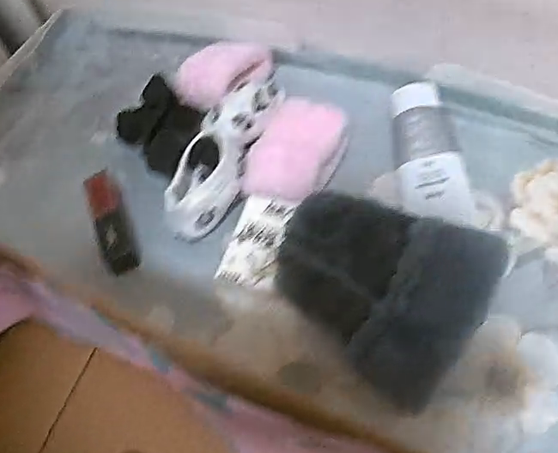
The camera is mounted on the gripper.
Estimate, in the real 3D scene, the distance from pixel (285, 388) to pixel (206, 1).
It's about 31.0 cm.

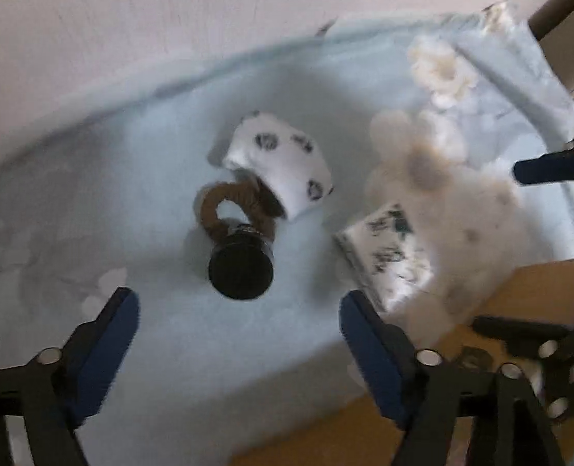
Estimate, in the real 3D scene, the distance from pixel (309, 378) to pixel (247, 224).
It's about 10.2 cm.

